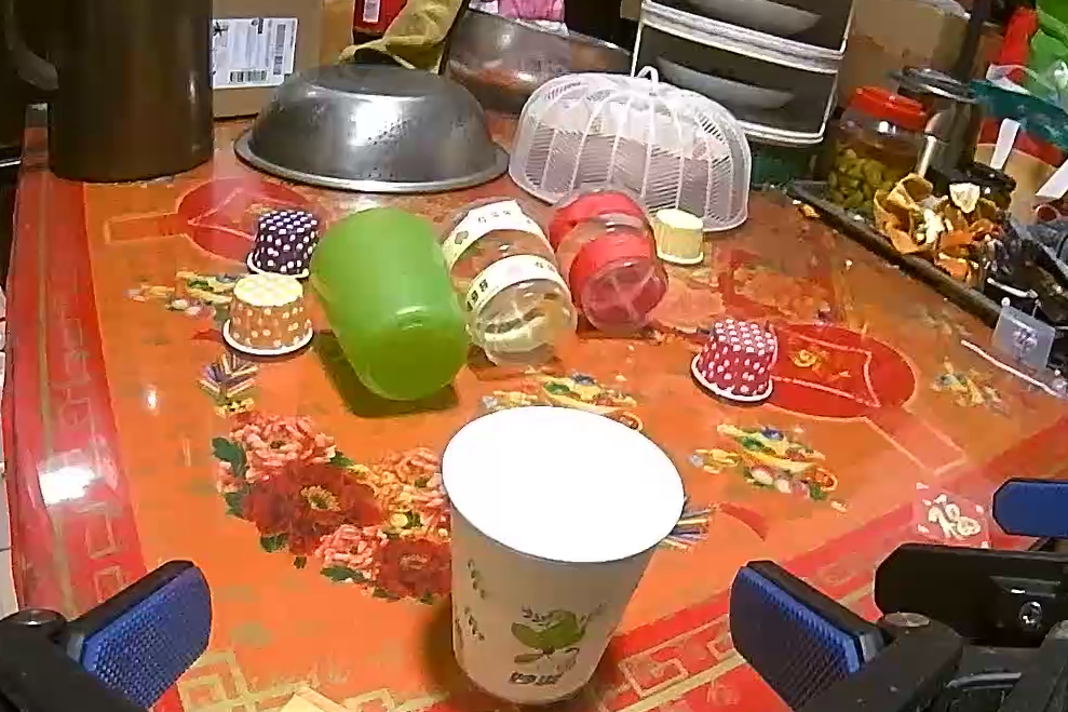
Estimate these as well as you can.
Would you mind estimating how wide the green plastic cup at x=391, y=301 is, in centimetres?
6.1
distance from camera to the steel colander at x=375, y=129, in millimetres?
642
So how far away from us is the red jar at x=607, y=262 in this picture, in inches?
17.7
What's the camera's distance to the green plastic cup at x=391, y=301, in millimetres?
363
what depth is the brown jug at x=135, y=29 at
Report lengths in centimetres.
55.9
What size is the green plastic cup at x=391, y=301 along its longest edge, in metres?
0.100
